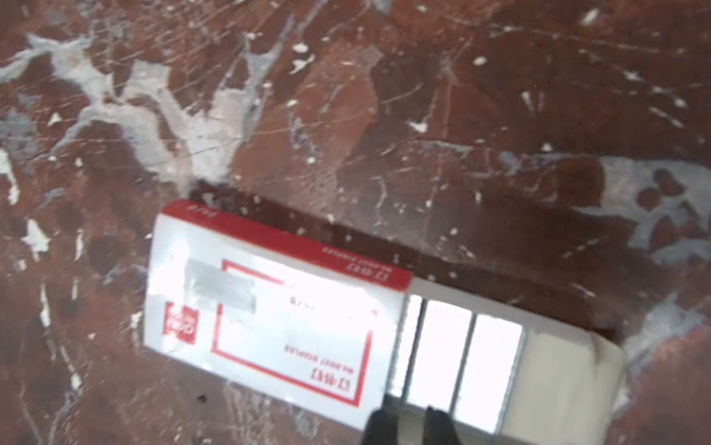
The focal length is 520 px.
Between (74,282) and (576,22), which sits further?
(74,282)

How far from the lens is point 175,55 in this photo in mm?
141

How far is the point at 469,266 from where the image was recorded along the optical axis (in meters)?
0.132

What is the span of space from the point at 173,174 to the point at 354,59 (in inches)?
2.48

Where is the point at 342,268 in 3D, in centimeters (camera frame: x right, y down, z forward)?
(-0.3, 1.0, 13.4)

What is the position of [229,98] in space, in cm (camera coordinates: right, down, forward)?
(-3.3, -3.2, 14.0)

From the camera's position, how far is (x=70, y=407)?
194 millimetres

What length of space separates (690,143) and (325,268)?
3.52 inches

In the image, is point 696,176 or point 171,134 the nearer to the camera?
point 696,176

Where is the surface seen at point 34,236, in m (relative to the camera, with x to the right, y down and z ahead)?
(-0.100, 0.002, 0.177)

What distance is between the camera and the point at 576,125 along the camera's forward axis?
113 mm

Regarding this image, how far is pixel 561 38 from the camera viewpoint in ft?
0.356

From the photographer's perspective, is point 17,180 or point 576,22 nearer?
point 576,22

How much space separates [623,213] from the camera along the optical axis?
0.380 feet

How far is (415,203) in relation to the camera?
0.433 feet

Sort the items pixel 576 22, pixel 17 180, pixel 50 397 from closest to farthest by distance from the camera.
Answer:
pixel 576 22 < pixel 17 180 < pixel 50 397

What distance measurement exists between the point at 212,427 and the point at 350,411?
55 mm

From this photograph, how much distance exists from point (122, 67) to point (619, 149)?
13.3cm

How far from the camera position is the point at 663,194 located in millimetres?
112

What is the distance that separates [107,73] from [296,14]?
6.0 cm

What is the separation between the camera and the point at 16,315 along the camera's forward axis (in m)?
0.190

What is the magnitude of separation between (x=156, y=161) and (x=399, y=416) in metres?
0.094

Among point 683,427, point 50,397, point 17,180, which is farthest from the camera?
point 50,397
